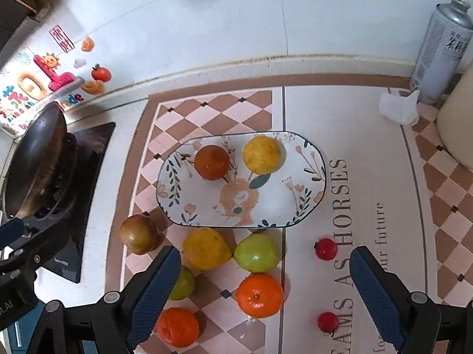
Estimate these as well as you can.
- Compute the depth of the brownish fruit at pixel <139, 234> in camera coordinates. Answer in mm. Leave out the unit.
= 321
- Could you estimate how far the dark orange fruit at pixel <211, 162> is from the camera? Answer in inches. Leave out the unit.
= 13.5
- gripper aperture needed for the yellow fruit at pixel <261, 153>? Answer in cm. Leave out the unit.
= 5.5
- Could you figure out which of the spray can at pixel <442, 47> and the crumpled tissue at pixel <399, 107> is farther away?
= crumpled tissue
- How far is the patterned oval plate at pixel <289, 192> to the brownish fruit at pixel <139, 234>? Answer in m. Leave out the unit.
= 0.243
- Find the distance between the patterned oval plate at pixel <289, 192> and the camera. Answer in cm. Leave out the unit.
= 35.9
